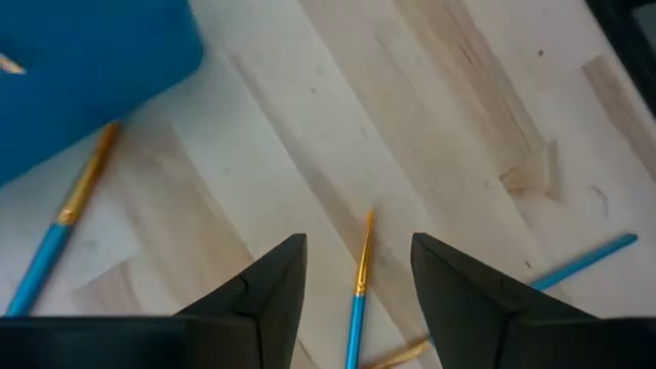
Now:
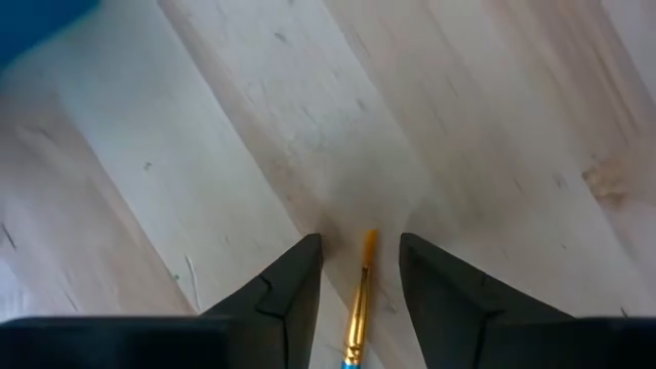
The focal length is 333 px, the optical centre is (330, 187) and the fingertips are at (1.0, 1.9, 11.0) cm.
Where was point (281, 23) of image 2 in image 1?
[313, 83]
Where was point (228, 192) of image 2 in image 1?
[279, 188]
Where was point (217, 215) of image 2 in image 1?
[272, 203]
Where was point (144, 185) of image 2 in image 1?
[224, 183]
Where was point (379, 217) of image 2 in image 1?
[376, 203]
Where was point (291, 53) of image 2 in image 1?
[320, 101]
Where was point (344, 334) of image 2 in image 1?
[355, 278]
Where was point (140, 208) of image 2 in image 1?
[222, 198]
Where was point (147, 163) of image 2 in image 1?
[226, 169]
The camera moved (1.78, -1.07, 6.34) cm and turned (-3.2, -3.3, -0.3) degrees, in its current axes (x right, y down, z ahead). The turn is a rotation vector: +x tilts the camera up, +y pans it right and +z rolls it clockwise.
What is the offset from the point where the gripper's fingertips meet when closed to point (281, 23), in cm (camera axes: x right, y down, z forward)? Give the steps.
In image 1: (313, 83)
Lens distortion: small
With the camera's turn undone = (313, 83) rotated by (3.2, 3.3, 0.3) degrees = (333, 62)
Shift in x = 333 - 281 = 52 px
Pixels from centre = 333 - 330 = 3 px
Depth = (focal length * move right - pixels from centre * move ahead) / shift = (333 * 1.78 - 3 * 6.34) / 52 = (592.74 - 19.02) / 52 = 573.72 / 52 = 11.0 cm
Right of the camera = (x - centre x) * depth / focal length = (281 - 330) * 11.0 / 333 = -1.6 cm
Down from the camera = (y - centre y) * depth / focal length = (23 - 187) * 11.0 / 333 = -5.4 cm
From the fingertips = (right, down, depth) - fingertips = (-1.6, -5.4, 11.0) - (1.0, 1.9, 11.0) = (-2.6, -7.3, 0.0) cm
Between the fingers? no
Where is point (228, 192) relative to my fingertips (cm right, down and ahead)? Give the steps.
In image 1: (279, 188)
Lens distortion: small
With the camera's turn undone = (279, 188) rotated by (3.2, 3.3, 0.3) degrees = (298, 169)
Shift in x = 298 - 228 = 70 px
Pixels from centre = 298 - 330 = -32 px
Depth = (focal length * move right - pixels from centre * move ahead) / shift = (333 * 1.78 - (-32) * 6.34) / 70 = (592.74 - (-202.88)) / 70 = 795.62 / 70 = 11.4 cm
Right of the camera = (x - centre x) * depth / focal length = (228 - 330) * 11.4 / 333 = -3.5 cm
Down from the camera = (y - centre y) * depth / focal length = (192 - 187) * 11.4 / 333 = 0.2 cm
From the fingertips = (right, down, depth) - fingertips = (-3.5, 0.2, 11.4) - (1.0, 1.9, 11.0) = (-4.5, -1.7, 0.4) cm
Between the fingers? maybe
